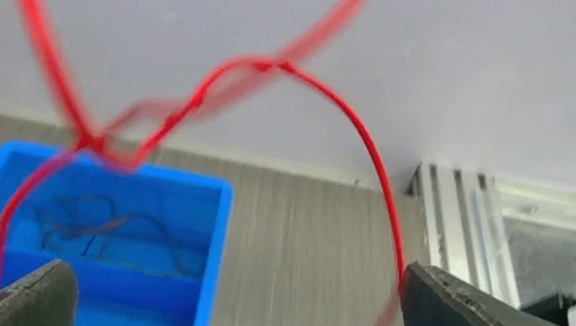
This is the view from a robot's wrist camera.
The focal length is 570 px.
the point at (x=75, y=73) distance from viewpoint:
25 inches
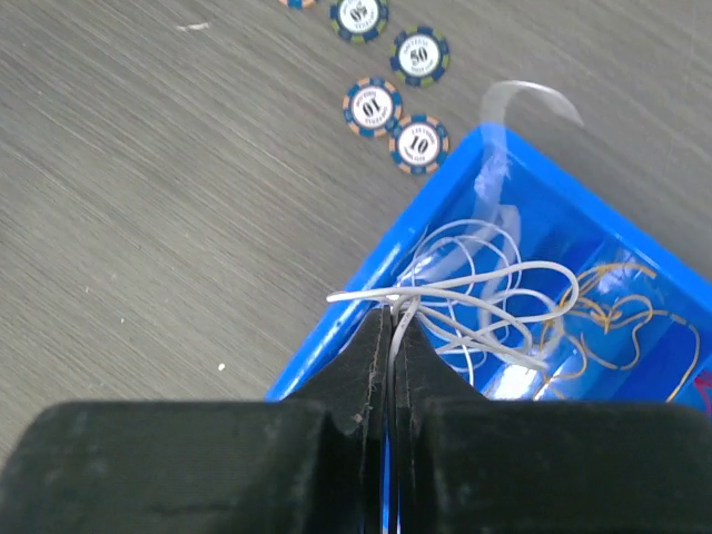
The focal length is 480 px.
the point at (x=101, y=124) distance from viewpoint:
14 inches
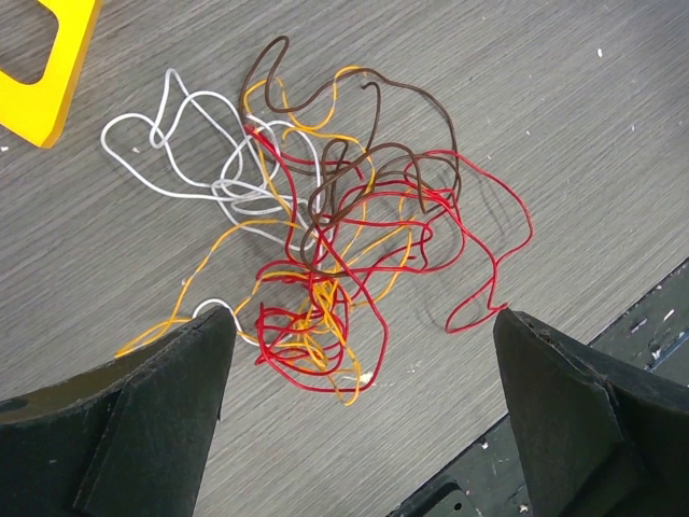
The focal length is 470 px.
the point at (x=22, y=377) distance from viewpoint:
10 inches
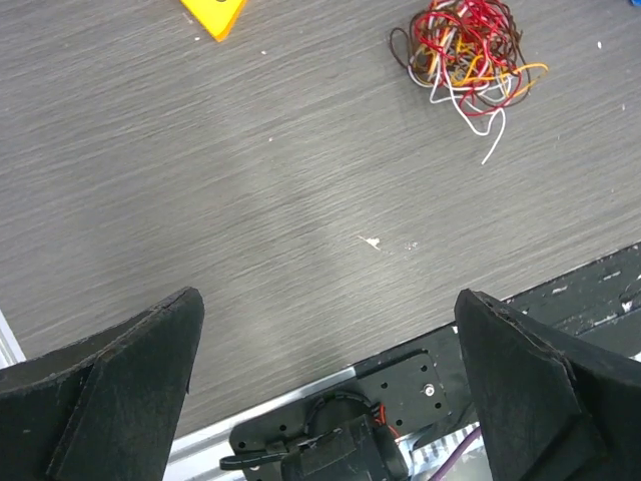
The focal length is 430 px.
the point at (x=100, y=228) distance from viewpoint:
15 inches
